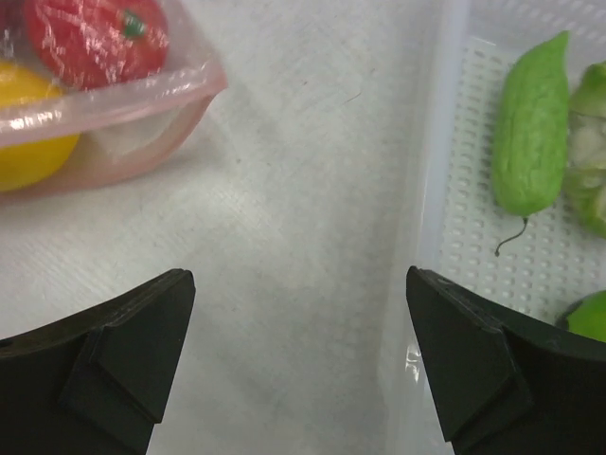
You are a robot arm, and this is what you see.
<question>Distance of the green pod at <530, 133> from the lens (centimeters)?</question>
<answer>About 24.1 centimeters</answer>
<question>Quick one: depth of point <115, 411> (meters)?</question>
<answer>About 0.092 meters</answer>
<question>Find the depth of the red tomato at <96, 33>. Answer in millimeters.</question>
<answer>About 188 millimeters</answer>
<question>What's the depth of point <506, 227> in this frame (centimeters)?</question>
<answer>About 28.3 centimeters</answer>
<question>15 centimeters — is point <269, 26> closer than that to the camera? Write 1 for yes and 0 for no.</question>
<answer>0</answer>
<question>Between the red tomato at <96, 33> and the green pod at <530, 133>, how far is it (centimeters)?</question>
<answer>About 26.3 centimeters</answer>
